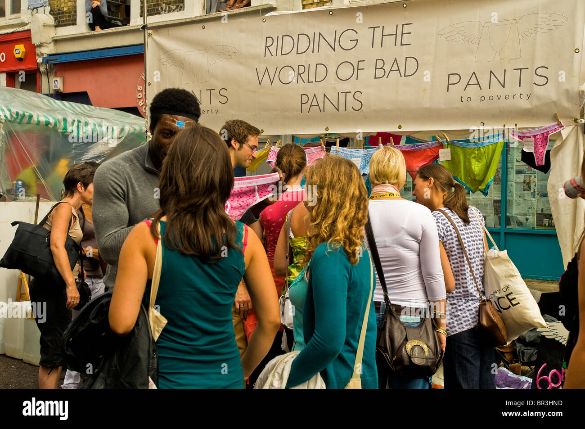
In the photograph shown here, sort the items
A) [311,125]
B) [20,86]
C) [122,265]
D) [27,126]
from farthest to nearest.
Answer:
[20,86] > [27,126] > [311,125] > [122,265]

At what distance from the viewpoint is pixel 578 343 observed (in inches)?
66.4

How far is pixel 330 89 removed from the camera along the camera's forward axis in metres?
4.89

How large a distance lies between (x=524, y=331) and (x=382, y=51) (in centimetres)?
274

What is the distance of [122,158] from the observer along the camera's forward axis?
7.93 ft

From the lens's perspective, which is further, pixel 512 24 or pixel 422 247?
pixel 512 24

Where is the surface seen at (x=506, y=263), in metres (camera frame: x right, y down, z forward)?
(1.43, 0.32, 3.41)

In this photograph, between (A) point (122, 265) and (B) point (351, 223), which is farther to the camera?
(B) point (351, 223)

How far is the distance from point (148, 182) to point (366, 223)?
1208 millimetres

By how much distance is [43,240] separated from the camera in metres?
4.32

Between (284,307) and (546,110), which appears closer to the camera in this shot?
(284,307)

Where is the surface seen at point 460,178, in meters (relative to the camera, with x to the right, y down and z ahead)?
(1.61, -0.35, 4.92)

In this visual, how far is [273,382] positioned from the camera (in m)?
2.07

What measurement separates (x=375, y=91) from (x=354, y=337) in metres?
3.09

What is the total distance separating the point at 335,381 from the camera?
84.4 inches

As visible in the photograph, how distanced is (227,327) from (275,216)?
1.82m

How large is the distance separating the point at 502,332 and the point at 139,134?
673 cm

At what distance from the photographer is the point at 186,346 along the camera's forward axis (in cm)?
179

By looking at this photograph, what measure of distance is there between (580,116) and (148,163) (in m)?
3.42

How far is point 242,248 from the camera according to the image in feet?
6.23

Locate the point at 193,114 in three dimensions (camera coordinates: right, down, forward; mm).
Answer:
(-498, -506, 2576)

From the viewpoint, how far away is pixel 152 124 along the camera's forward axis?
2520 millimetres

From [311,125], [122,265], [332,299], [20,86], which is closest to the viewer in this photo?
[122,265]
